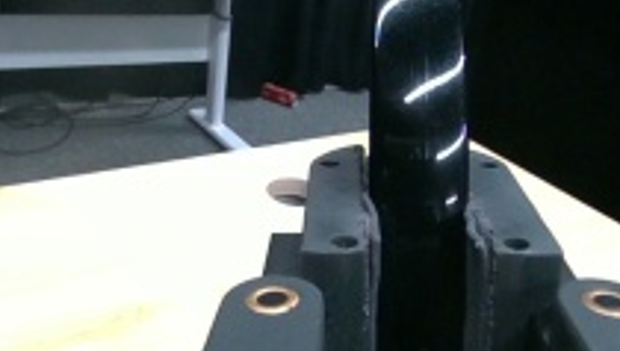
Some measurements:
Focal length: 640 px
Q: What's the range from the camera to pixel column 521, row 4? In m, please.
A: approx. 1.02 metres
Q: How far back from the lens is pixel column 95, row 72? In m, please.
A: approx. 2.13 metres
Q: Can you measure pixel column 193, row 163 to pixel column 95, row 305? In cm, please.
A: approx. 20 centimetres
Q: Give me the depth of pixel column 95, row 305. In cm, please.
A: approx. 38 centimetres
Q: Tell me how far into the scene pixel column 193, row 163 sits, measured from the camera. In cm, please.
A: approx. 56 centimetres
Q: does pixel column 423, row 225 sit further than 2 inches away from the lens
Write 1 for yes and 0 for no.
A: 1
